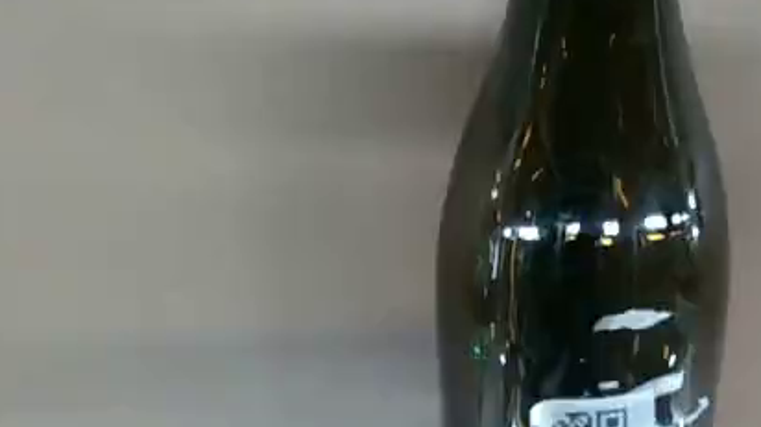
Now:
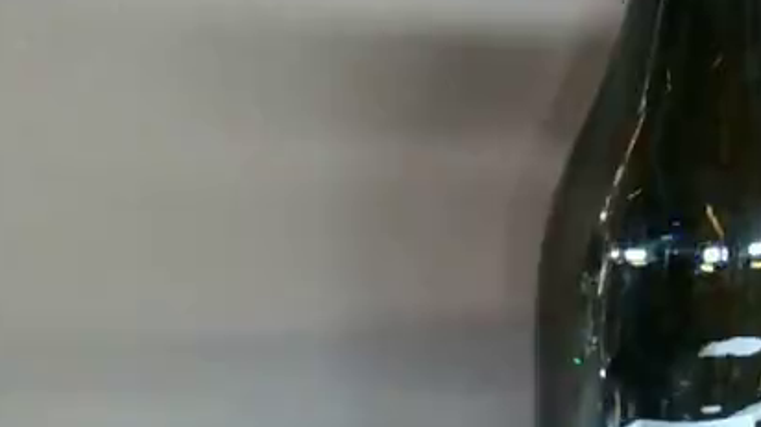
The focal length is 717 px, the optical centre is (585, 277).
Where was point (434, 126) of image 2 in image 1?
[336, 128]
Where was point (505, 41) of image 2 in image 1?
[400, 43]
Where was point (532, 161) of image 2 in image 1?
[436, 162]
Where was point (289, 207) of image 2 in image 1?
[194, 212]
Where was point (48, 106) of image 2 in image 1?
out of view
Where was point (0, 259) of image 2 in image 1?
out of view
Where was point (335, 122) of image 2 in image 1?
[235, 126]
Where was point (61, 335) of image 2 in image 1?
out of view
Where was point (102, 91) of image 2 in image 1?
out of view
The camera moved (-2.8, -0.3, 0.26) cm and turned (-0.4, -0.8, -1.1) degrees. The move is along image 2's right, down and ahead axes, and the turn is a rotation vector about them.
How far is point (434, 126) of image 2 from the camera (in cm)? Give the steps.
Match in image 1: (336, 128)
Lens distortion: small
Corrected for the turn = (336, 128) rotated by (0.4, 0.8, 1.1) degrees = (350, 119)
Shift in x = 350 - 434 = -84 px
Pixels from centre = 350 - 585 = -235 px
Depth = (focal length * move right - pixels from centre * move ahead) / shift = (717 * (-2.8) - (-235) * 0.26) / (-84) = (-2007.6 - (-61.1)) / (-84) = -1946.5 / (-84) = 23.2 cm
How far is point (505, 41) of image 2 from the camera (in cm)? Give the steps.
Match in image 1: (400, 43)
Lens distortion: small
Corrected for the turn = (400, 43) rotated by (0.4, 0.8, 1.1) degrees = (415, 35)
Shift in x = 415 - 505 = -90 px
Pixels from centre = 415 - 585 = -170 px
Depth = (focal length * move right - pixels from centre * move ahead) / shift = (717 * (-2.8) - (-170) * 0.26) / (-90) = (-2007.6 - (-44.2)) / (-90) = -1963.4 / (-90) = 21.8 cm
